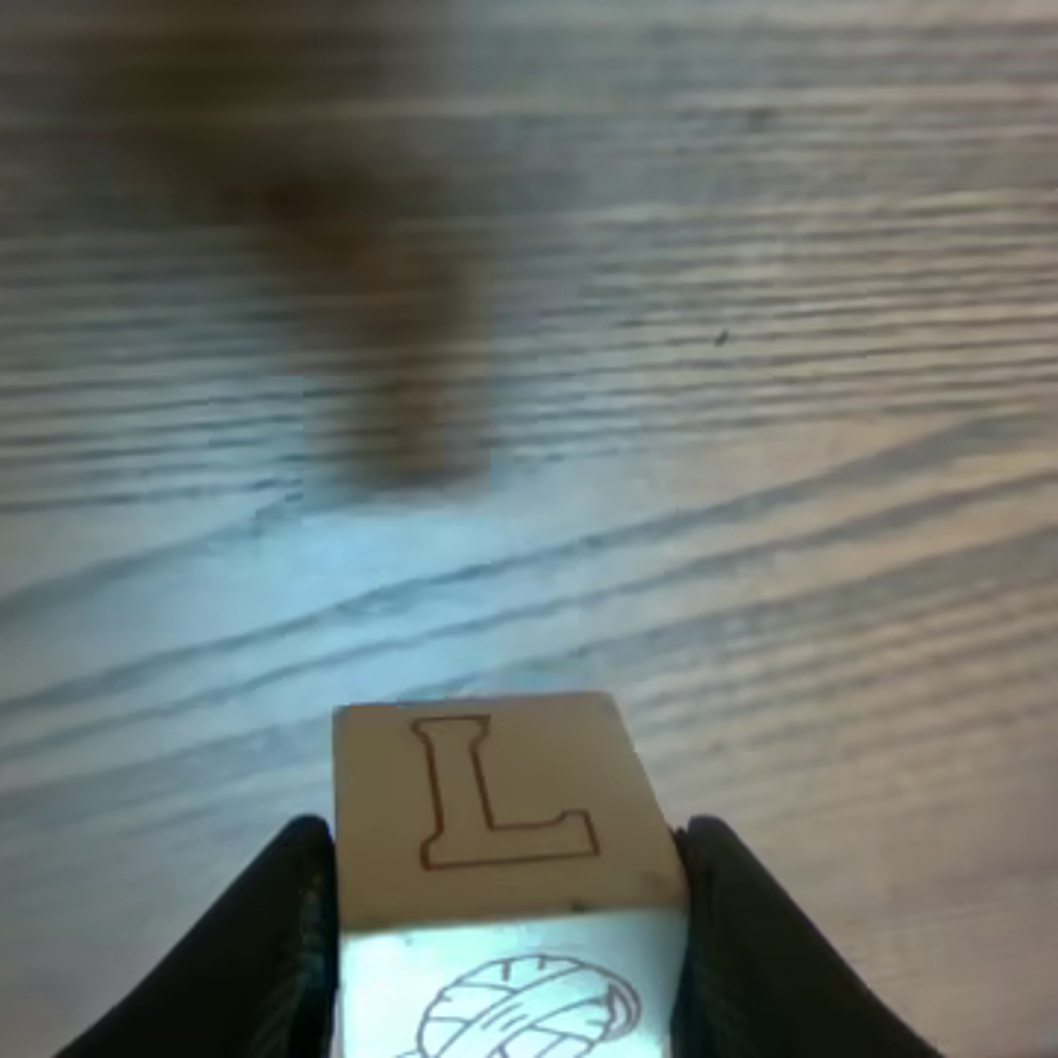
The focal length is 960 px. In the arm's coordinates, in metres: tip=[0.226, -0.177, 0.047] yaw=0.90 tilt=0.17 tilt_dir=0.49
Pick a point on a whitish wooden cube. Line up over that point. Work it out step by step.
Whitish wooden cube: pixel (512, 883)
Where the gripper would land: (484, 869)
Gap right in the image: about 0.001 m
Gap up in the image: about 0.011 m
Image right, in the arm's axes = (cos(yaw), sin(yaw)) = (cos(0.90), sin(0.90)) = (0.622, 0.783)
Image up, in the arm's axes = (-sin(yaw), cos(yaw)) = (-0.783, 0.622)
Move = gap right * image right + gap up * image up = 0.001 * (0.622, 0.783) + 0.011 * (-0.783, 0.622) = (-0.008, 0.008) m
Goal = tip + move = (0.226, -0.177) + (-0.008, 0.008) = (0.218, -0.169) m
Length of the move = sqrt((-0.008)^2 + 0.008^2) = 0.011 m
Lined up already (within 0.02 m)? 0.011 < 0.02, so yes
